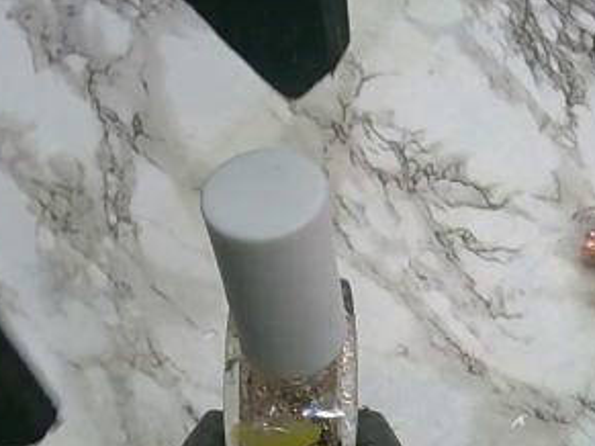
The picture puts the spot at pixel (418, 221) at a depth of 34.6 cm.
The picture puts the spot at pixel (152, 43) at a depth of 41.3 cm.
The picture puts the spot at pixel (277, 76) at a depth of 12.1 cm.
